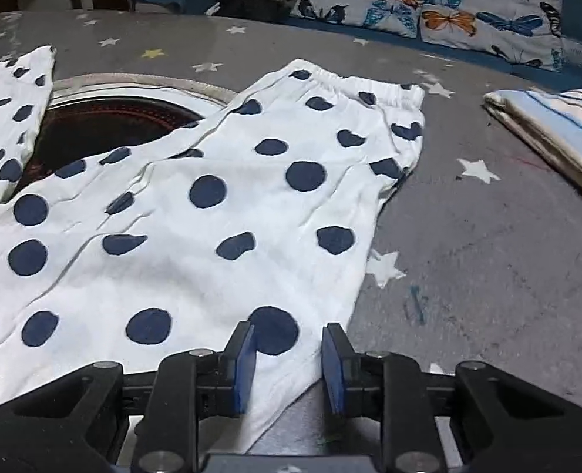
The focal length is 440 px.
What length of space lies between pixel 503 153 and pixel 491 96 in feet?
0.229

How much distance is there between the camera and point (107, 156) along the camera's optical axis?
0.248m

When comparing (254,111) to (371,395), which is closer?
(371,395)

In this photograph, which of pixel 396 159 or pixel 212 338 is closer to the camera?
pixel 212 338

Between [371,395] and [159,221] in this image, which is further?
[159,221]

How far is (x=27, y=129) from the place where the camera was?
0.929 ft

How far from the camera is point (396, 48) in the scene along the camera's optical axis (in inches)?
17.03

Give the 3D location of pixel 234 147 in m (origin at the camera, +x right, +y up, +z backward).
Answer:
(-0.036, 0.056, -0.272)

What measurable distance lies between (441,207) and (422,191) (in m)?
0.016

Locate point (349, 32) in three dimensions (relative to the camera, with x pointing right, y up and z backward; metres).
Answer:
(0.202, 0.704, -1.386)

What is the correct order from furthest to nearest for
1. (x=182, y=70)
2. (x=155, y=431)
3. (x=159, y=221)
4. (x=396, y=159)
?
(x=182, y=70), (x=396, y=159), (x=159, y=221), (x=155, y=431)

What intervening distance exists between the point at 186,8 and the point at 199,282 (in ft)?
4.463

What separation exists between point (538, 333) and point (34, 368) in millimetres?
225

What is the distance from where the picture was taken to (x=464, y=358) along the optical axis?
0.171m

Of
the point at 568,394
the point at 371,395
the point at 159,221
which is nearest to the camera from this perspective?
the point at 371,395

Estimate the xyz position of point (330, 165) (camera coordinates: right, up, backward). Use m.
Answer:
(0.022, 0.040, -0.246)

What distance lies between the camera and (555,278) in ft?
0.672

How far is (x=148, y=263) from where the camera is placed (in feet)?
0.633

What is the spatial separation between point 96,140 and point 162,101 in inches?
2.68

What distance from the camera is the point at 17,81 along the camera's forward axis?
33.8cm

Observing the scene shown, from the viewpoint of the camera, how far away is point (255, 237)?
0.209 m

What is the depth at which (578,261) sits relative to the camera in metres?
0.214

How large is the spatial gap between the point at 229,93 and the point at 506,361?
27.2 centimetres
